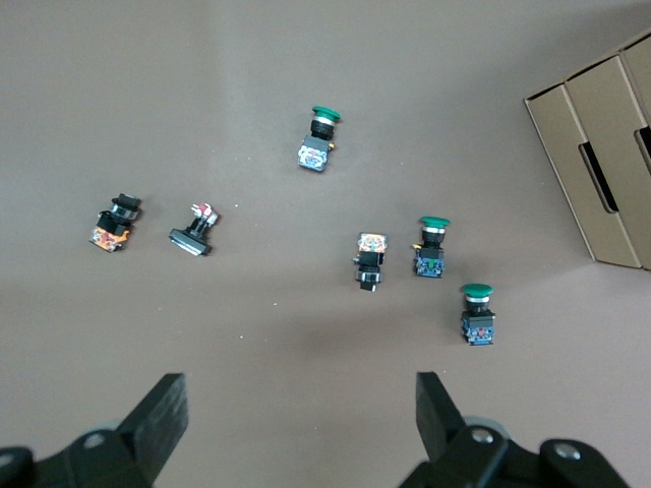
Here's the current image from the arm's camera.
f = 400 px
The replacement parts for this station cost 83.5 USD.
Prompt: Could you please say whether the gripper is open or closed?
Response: It is open.

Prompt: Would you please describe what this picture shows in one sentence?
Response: Several small switch-like electrical parts, three of them with green caps, are scattered on a plain greyish surface, with part of a cardboard-coloured box at the right and black gripper fingers at the bottom.

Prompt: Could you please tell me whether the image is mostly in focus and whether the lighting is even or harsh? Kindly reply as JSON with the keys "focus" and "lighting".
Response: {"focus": "mostly sharp", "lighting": "fairly even"}

Prompt: Say the depth of the green-capped push-buttons seen at column 426, row 248. (in centimeters) Reply in plain English.
Response: I'd estimate 50.9 cm.

Prompt: Camera distance of the spot at column 416, row 471, in centimeters? Reply in plain English.
Response: It's 8.9 cm away.

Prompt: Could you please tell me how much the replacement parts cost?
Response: The replacement parts cost 83.5 USD.

